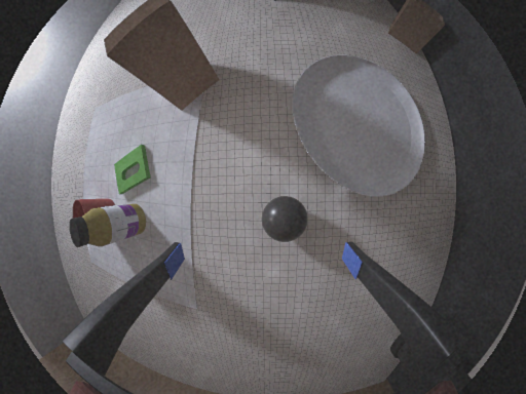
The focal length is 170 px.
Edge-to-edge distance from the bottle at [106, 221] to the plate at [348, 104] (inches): 8
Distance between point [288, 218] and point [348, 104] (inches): 6
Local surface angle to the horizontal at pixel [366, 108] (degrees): 0
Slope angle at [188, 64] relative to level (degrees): 90
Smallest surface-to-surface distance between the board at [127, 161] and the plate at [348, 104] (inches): 7
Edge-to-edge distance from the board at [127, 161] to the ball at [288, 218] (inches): 6
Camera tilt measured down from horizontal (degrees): 84
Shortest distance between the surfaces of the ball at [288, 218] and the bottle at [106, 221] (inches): 6
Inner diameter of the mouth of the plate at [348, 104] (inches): 7
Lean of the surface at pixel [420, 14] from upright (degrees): 0
